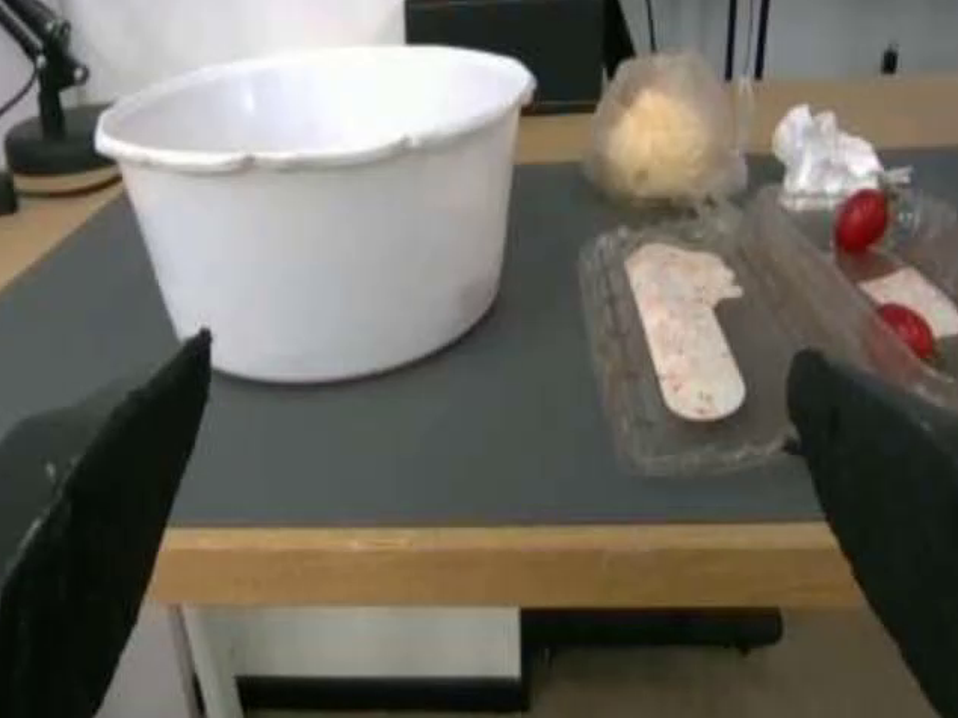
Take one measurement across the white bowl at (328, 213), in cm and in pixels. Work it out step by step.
Real span ≈ 17.7 cm
Edges: (145, 242), (507, 186)
Span in the image = √((507 − 145)² + (242 − 186)²) = 366 px
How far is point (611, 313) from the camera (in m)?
0.388
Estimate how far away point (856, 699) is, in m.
1.250
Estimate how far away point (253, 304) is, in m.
0.333
